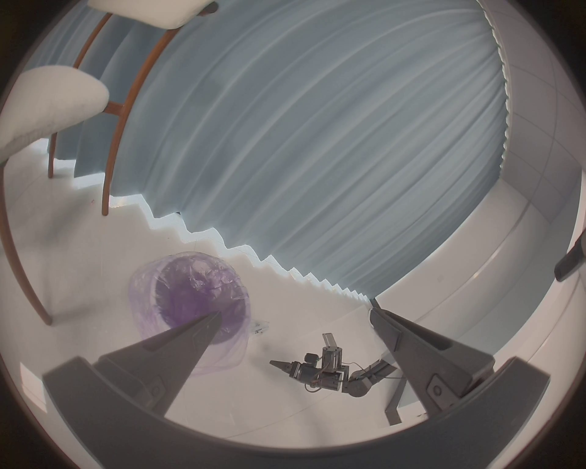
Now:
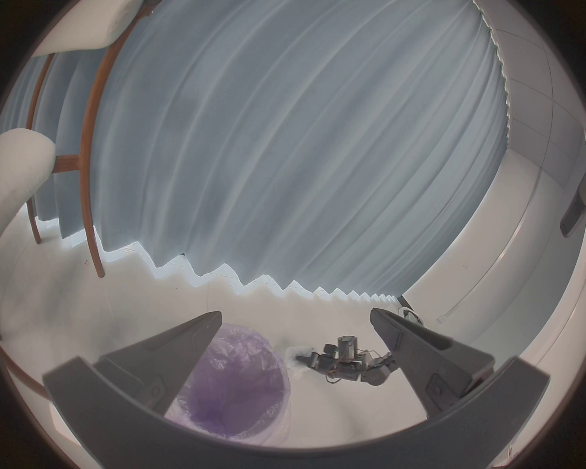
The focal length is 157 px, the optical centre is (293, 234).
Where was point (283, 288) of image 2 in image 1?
[261, 259]
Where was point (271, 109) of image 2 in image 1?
[274, 104]
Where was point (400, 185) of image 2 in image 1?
[376, 184]
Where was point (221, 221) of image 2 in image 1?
[218, 185]
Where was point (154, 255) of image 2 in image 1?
[155, 207]
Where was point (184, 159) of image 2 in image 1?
[200, 130]
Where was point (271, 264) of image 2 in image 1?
[254, 235]
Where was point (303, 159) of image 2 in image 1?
[293, 147]
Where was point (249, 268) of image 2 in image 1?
[234, 234]
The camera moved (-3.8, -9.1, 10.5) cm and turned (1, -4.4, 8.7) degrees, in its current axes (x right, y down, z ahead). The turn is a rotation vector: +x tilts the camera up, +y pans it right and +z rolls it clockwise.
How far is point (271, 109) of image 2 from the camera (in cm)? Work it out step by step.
In image 1: (274, 104)
Lens distortion: too large to triangulate
Depth by eye ≈ 32.9 cm
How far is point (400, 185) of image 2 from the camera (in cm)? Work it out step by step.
In image 1: (376, 184)
Lens distortion: too large to triangulate
Depth by eye ≈ 60.8 cm
